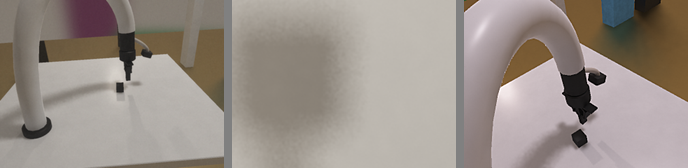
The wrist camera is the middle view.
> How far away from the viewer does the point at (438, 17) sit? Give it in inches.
5.1 inches
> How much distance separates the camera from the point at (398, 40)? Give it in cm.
13.0 centimetres
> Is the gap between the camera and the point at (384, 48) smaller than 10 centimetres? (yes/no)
No
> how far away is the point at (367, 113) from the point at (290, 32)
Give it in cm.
4.0 centimetres
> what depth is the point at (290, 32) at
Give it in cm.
12.8 centimetres
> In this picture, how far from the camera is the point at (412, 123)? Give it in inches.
5.5 inches
